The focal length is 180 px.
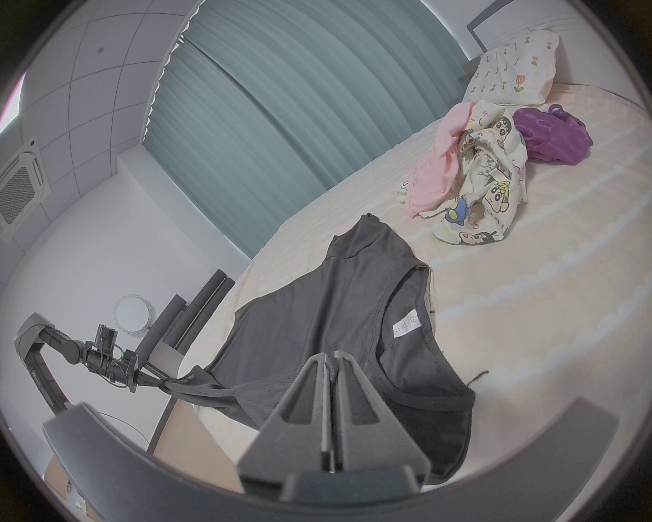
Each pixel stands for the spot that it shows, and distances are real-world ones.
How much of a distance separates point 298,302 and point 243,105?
73.96 inches

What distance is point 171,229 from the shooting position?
1.87 m

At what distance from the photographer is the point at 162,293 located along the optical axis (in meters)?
1.64

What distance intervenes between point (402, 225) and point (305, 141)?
1486 millimetres

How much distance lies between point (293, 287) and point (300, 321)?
5.24 inches

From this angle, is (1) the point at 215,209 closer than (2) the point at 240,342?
No

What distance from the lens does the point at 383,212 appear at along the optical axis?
0.42m

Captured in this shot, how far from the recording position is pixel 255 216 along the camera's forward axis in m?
2.13

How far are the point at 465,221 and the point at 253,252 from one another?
272.8 centimetres

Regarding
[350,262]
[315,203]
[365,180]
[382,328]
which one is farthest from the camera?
[315,203]

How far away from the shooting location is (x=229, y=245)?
2457mm

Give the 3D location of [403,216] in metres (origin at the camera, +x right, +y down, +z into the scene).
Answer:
(0.158, -0.090, 0.344)

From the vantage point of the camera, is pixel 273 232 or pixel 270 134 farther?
pixel 273 232

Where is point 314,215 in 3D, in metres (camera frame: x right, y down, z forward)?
(-0.062, -0.242, 0.947)

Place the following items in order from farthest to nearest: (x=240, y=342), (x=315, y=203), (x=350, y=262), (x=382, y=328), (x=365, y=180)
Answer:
(x=315, y=203), (x=365, y=180), (x=240, y=342), (x=350, y=262), (x=382, y=328)

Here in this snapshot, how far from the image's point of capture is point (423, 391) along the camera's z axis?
120 mm

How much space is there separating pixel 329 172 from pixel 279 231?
0.72 m

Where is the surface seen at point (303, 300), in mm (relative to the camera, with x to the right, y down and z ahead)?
(-47, 83, 368)

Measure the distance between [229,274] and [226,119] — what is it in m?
1.93

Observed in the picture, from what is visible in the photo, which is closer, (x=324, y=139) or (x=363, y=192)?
(x=363, y=192)

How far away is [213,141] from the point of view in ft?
4.95

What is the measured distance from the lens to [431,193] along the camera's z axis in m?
0.27

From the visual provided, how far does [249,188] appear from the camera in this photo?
185.9 cm
